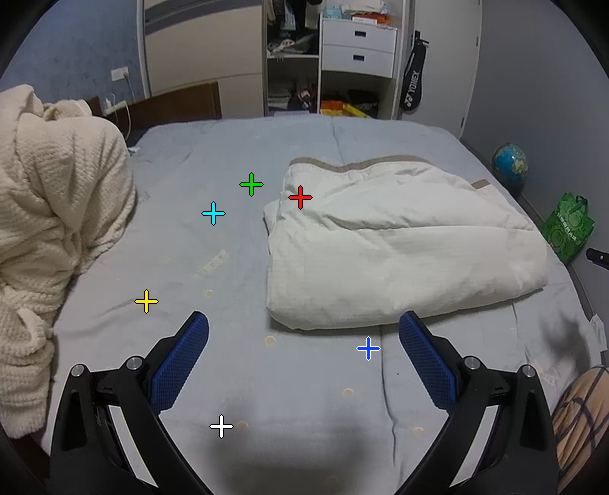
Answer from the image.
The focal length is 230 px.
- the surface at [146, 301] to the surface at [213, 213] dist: 9 inches.
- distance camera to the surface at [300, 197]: 13 inches.
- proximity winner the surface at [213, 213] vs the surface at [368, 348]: The surface at [368, 348].
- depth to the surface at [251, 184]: 21 inches.
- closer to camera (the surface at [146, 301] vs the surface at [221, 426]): The surface at [221, 426].
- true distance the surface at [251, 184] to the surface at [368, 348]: 17 inches.
